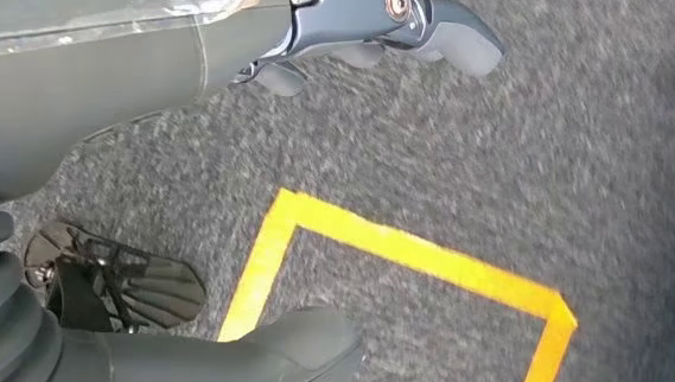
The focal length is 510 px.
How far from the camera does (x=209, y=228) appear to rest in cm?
69.1

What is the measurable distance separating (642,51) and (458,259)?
41.0 centimetres

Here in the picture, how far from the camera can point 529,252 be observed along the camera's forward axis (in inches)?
29.24

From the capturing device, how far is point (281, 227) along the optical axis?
700mm

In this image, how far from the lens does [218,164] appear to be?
681 millimetres

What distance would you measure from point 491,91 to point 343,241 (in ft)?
0.96

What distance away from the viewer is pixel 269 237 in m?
0.70

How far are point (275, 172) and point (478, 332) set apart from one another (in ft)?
1.25

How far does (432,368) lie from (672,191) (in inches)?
18.08

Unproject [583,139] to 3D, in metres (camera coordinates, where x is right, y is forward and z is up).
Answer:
(0.362, 0.728, 0.076)

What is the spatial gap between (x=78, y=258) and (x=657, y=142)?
824 millimetres

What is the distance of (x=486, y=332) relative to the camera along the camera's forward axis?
751 millimetres

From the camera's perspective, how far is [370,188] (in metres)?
0.70

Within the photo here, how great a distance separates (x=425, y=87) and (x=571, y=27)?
231 mm

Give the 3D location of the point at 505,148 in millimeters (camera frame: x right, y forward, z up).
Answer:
(242, 717, 60)

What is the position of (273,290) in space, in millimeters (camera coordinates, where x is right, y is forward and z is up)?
(-86, 706, -135)

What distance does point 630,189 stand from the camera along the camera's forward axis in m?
0.75

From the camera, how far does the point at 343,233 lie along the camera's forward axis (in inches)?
27.86
